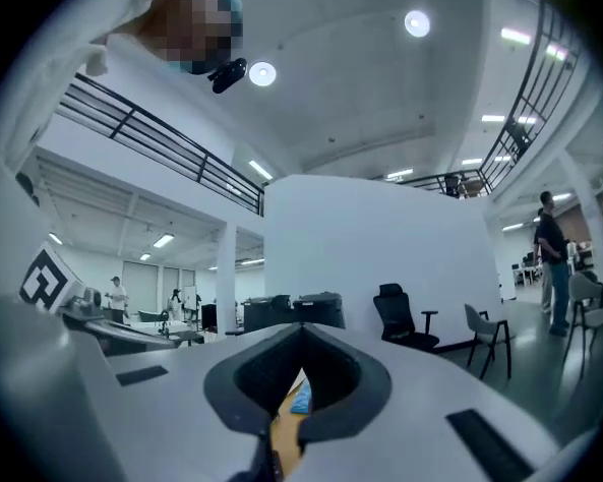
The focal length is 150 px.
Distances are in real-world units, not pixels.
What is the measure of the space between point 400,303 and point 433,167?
21.721ft

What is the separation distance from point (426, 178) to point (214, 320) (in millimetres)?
6074

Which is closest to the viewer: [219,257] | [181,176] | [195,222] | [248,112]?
[181,176]

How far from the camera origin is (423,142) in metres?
4.341

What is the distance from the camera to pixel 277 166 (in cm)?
462.3

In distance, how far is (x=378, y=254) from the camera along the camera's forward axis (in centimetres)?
208.8

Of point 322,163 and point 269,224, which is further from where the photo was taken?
point 322,163

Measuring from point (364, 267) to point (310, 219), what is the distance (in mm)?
1253

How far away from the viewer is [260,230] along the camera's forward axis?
124.51 inches

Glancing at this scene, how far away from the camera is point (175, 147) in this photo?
1856 mm

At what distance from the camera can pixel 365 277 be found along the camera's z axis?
6.866ft

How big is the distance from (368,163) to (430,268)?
5.441 m

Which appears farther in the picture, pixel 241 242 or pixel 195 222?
pixel 241 242

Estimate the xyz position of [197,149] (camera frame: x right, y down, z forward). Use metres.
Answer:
(-1.845, -1.645, 2.236)

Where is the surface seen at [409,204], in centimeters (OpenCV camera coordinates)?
(165.0, -57.3, 204.5)

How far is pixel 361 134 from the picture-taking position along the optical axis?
4.660 meters

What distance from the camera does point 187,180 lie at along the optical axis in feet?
6.103

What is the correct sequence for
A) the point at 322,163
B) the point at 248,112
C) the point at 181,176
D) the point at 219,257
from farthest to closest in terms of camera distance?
the point at 322,163
the point at 248,112
the point at 219,257
the point at 181,176

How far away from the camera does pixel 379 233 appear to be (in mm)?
2155

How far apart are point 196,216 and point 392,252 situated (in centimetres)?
298.2

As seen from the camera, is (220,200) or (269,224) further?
(269,224)

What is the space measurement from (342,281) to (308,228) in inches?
42.68

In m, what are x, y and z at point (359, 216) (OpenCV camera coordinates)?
(0.927, -0.406, 2.357)
